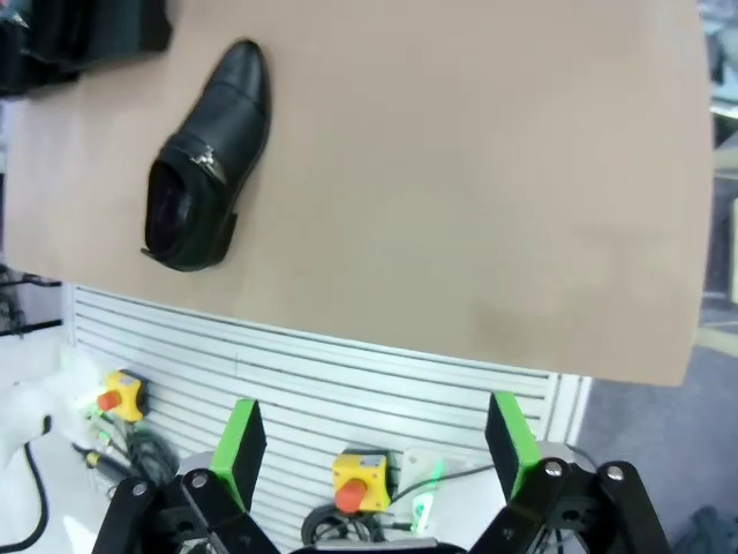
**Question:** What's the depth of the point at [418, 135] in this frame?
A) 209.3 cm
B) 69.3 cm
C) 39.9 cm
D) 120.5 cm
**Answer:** C

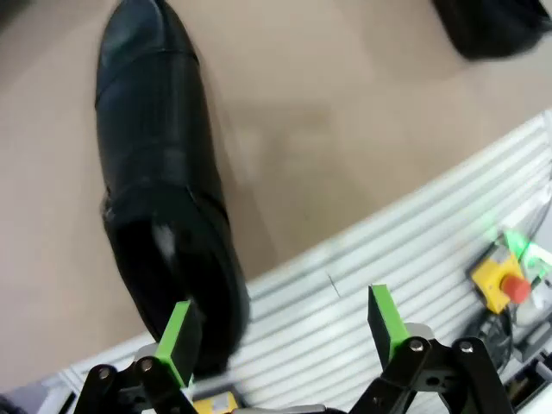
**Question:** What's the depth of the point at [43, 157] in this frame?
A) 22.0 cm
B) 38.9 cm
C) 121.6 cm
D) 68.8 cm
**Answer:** A

